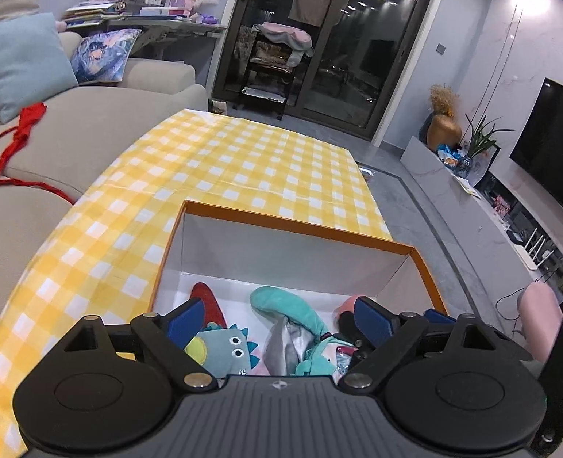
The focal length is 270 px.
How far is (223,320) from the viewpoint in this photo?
282 mm

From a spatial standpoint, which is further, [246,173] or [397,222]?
[397,222]

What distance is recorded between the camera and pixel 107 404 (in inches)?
1.70

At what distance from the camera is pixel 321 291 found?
36.9cm

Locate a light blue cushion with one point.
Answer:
(22,61)

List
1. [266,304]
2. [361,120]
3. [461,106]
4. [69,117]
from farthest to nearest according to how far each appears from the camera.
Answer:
[361,120]
[461,106]
[69,117]
[266,304]

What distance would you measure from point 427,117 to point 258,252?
99.30 inches

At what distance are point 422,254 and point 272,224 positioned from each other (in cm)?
126.8

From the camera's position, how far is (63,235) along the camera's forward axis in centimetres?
30.2

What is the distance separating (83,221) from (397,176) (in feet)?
7.135

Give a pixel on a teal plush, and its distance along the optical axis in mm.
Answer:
[288, 305], 295 mm

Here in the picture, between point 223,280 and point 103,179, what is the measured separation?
1.048 ft

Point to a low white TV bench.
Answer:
(478, 207)

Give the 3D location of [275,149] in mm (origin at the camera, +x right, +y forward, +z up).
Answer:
(-15, 705, 210)

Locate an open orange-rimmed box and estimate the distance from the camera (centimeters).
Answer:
(296,229), 29.7 centimeters

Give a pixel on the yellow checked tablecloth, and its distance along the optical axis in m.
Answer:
(223,160), 0.584 m

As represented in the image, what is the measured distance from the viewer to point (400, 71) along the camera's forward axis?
2122 mm

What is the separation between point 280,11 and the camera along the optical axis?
1.847 m

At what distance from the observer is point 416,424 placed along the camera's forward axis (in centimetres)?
4.1

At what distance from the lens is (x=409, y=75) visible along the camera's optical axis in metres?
2.059

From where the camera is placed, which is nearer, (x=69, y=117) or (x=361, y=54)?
(x=69, y=117)

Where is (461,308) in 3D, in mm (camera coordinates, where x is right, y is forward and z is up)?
(860, 1052, -372)

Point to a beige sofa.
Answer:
(77, 130)
